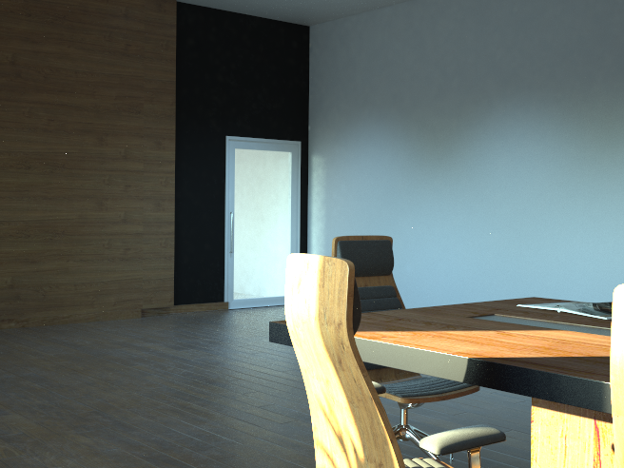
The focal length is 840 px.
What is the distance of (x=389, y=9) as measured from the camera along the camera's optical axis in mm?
10115

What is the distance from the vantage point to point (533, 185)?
28.3ft

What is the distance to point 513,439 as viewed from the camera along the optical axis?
4683mm

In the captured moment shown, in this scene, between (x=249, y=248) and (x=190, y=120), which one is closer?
(x=190, y=120)

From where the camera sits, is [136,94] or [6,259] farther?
[136,94]

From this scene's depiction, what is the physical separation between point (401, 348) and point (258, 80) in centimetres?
827

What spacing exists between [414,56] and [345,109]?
50.0 inches

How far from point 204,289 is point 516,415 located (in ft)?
18.6

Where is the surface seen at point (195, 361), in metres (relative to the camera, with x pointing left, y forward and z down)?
(0.95, 6.88, 1.05)

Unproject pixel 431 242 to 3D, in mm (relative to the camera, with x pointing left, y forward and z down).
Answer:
(-1357, 9655, 91)

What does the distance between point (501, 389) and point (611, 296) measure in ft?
19.3

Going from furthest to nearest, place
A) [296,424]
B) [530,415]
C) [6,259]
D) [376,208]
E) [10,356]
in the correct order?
[376,208], [6,259], [10,356], [530,415], [296,424]

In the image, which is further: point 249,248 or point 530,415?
point 249,248

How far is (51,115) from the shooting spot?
348 inches

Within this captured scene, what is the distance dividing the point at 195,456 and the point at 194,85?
6577 mm

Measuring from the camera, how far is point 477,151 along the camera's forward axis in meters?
9.14

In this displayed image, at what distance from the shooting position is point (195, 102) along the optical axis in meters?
10.1

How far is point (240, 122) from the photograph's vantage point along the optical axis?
1055 cm

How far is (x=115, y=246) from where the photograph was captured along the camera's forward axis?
937 centimetres

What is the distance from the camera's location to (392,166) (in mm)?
10111

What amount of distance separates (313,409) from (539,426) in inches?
41.2

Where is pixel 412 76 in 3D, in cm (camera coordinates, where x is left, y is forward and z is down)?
(-117, 985, -184)

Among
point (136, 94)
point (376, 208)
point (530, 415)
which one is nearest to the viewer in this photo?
point (530, 415)
